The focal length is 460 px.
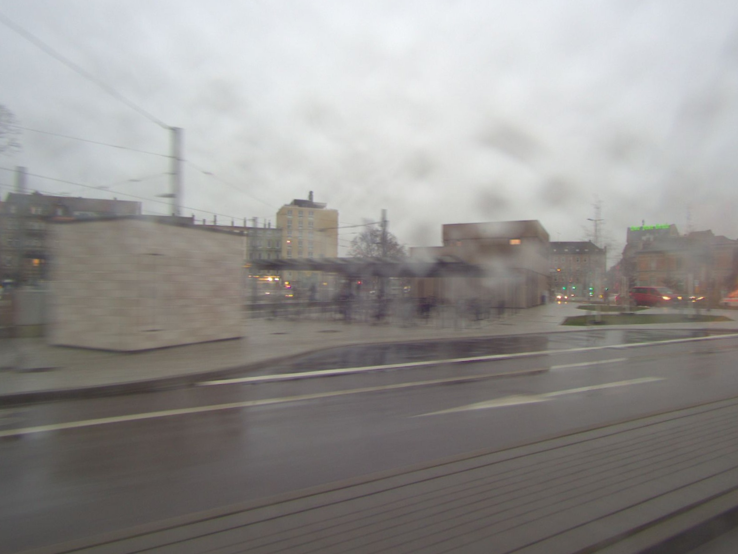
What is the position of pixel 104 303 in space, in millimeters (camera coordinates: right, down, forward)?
(-5827, 551, 10224)

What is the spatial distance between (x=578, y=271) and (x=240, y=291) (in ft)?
41.0

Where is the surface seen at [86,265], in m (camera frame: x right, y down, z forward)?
(-6.36, -0.26, 10.46)

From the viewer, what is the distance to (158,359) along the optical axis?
34.9 feet

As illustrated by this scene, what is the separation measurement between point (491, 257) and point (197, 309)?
88.6 feet

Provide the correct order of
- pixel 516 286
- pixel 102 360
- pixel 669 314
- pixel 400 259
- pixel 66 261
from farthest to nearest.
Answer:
1. pixel 516 286
2. pixel 669 314
3. pixel 400 259
4. pixel 66 261
5. pixel 102 360

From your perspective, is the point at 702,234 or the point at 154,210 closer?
the point at 154,210

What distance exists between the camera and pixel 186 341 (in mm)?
11368

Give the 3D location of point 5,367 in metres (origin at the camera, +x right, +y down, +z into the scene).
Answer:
(-6.36, 1.52, 8.16)

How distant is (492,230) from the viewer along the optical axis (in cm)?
4386

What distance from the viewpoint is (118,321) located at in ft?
32.6

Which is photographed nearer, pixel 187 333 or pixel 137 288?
pixel 137 288

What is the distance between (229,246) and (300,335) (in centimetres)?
305

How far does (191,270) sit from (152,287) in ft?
3.87

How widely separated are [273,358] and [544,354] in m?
5.81

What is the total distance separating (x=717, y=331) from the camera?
1545 centimetres

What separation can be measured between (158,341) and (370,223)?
6.05m

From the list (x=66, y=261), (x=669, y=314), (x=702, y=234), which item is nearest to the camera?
(x=66, y=261)

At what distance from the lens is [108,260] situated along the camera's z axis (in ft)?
33.3

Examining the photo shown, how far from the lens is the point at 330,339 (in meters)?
12.0

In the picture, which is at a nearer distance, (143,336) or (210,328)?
(143,336)

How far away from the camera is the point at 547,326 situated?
17336 mm

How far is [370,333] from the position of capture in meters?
13.8
